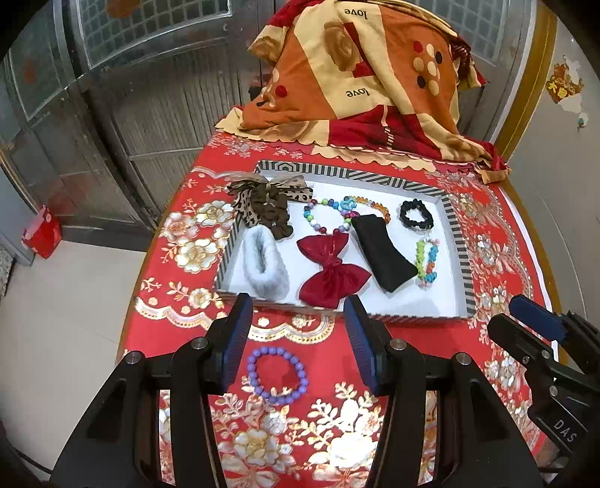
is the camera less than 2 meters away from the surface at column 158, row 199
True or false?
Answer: true
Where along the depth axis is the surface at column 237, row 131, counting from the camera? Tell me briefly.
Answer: Roughly 0.472 meters from the viewpoint.
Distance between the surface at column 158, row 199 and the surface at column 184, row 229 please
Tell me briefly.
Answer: Roughly 1.000 meters.
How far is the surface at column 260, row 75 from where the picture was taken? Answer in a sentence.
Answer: It's roughly 0.568 meters from the lens.
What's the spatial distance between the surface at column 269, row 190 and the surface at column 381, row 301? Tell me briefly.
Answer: 0.217 meters or so.
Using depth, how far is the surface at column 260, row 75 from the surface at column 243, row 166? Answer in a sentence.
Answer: The distance is about 0.408 meters.
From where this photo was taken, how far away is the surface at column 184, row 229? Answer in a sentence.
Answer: The camera is 0.323 meters from the surface at column 184, row 229.
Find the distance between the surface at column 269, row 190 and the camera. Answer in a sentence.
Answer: I'd estimate 0.327 meters.
